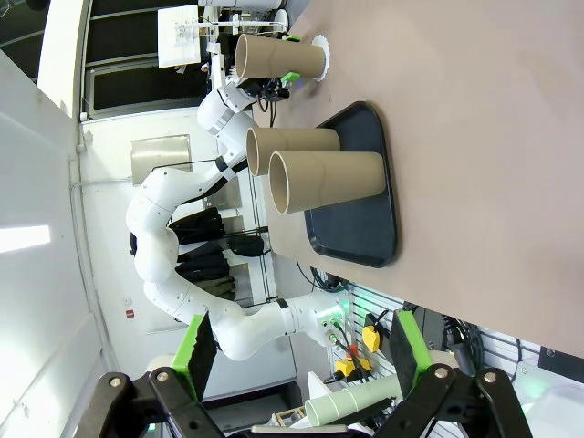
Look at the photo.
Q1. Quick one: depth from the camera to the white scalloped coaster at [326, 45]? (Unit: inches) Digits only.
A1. 22

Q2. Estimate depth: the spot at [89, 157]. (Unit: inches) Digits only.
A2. 142

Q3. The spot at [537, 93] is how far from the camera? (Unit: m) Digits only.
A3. 0.22

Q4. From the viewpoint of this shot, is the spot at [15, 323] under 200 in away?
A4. Yes

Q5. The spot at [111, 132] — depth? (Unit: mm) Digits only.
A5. 3685

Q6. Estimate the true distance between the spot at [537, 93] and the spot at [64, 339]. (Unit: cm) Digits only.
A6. 356

